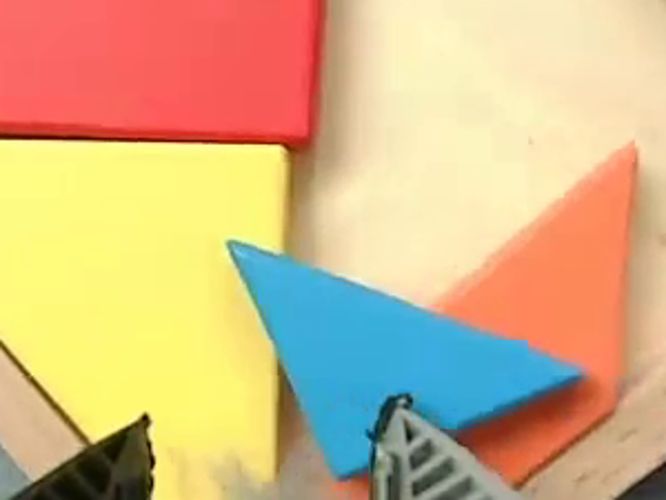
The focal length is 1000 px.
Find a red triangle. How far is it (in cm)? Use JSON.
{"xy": [152, 14], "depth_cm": 13.8}
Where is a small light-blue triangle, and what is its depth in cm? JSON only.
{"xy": [358, 347], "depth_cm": 13.1}
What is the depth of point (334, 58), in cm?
14.0
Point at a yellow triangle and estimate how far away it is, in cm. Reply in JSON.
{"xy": [83, 247], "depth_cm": 14.1}
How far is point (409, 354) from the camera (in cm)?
13.0
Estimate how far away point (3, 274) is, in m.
0.14
